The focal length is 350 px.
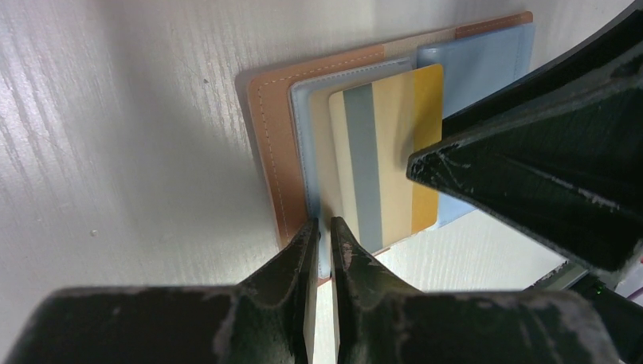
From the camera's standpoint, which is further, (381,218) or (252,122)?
(381,218)

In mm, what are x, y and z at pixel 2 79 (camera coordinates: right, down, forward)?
(-80, -26, 87)

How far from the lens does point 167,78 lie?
10.5cm

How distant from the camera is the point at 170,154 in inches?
4.48

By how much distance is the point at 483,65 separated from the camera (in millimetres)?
160

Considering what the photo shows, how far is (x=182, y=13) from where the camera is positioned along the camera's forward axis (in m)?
0.101

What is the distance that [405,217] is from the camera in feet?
0.561

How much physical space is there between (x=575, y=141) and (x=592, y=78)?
1.9 cm

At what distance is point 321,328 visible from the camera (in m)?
0.186

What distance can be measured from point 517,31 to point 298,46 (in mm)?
114

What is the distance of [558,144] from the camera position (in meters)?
0.107

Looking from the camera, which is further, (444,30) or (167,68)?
(444,30)

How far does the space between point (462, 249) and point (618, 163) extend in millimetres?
141

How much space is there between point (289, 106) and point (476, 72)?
94 mm

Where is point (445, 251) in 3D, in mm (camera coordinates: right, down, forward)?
(81, 45, 221)

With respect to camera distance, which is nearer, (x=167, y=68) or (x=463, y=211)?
(x=167, y=68)

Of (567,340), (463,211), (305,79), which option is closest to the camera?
(567,340)

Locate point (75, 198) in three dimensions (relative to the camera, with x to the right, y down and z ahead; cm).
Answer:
(-7.4, 0.5, 10.4)

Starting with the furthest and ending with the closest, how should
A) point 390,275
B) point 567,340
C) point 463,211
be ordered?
point 463,211, point 390,275, point 567,340

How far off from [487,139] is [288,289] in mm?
88

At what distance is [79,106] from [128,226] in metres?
0.041

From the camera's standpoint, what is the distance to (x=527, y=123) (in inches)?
4.28

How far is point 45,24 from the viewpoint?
0.286 feet
